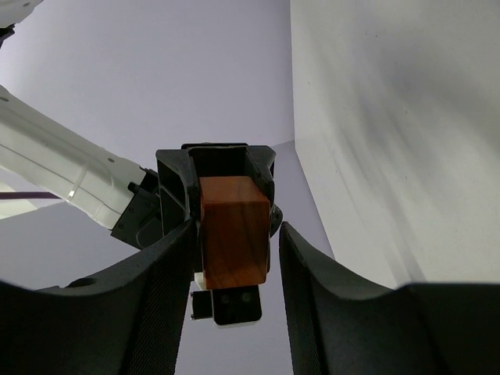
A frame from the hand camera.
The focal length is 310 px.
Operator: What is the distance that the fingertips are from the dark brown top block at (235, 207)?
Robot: About 0.7 inches.
